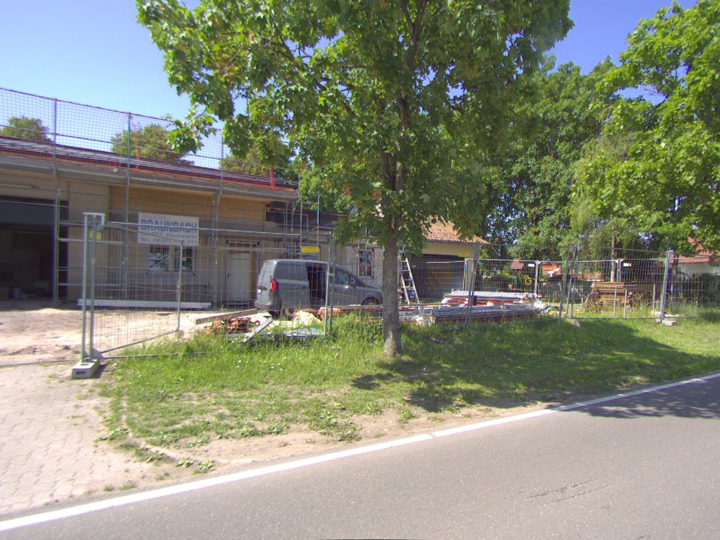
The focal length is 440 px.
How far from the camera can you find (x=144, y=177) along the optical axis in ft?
50.8

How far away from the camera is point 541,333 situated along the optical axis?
9424 mm

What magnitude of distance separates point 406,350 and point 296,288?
6631mm

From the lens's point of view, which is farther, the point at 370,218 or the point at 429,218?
the point at 370,218

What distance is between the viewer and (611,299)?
39.3 feet

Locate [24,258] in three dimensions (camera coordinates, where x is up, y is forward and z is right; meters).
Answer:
(0.62, 26.01, -19.24)

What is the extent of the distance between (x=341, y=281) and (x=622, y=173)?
904 centimetres

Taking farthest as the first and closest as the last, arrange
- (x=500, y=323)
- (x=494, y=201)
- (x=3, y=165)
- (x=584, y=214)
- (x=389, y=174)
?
1. (x=494, y=201)
2. (x=584, y=214)
3. (x=3, y=165)
4. (x=500, y=323)
5. (x=389, y=174)

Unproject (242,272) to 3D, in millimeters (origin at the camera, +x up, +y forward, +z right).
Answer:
(-97, 20134, -5265)

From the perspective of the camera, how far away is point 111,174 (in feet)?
49.2

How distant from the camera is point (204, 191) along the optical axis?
18.5 m

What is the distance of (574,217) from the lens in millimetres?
26644

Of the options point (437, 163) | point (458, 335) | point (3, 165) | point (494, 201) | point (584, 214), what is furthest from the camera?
point (494, 201)

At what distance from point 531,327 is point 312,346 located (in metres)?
5.34

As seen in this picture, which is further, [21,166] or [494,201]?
[494,201]

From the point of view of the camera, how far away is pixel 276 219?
67.7 feet

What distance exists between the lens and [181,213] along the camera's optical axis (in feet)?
54.0

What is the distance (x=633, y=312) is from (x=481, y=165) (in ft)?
28.5

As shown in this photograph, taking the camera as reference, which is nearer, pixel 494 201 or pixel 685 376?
pixel 685 376

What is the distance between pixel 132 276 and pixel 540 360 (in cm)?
1586

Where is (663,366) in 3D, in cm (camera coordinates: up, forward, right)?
(-170, 799, 560)

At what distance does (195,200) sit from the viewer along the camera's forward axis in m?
19.0

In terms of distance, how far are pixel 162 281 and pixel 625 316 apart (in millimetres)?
15558
